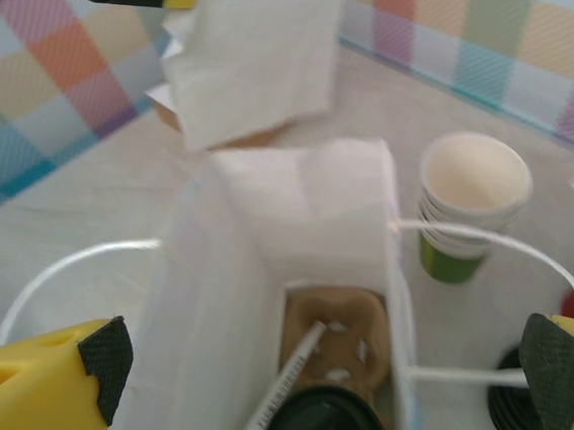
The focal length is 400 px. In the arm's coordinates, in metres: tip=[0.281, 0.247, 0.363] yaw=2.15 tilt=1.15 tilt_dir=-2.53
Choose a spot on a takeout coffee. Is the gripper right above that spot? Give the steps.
Takeout coffee: at (324, 414)
Going straight down, the gripper lands: below the picture
Offset right in the picture ≈ -0.019 m
Offset up in the picture ≈ 0.023 m
Picture right, in the arm's axes = (cos(yaw), sin(yaw)) = (cos(2.15), sin(2.15)) = (-0.547, 0.837)
Picture up, in the arm's axes = (-sin(yaw), cos(yaw)) = (-0.837, -0.547)
Move = offset right * picture right + offset up * picture up = -0.019 * (-0.547, 0.837) + 0.023 * (-0.837, -0.547) = (-0.009, -0.028) m
Target = tip + move = (0.281, 0.247) + (-0.009, -0.028) = (0.272, 0.219) m
Distance to move = sqrt((-0.009)^2 + (-0.028)^2) = 0.029 m
Lined up (within 0.02 m)? 0.029 >= 0.02, so no
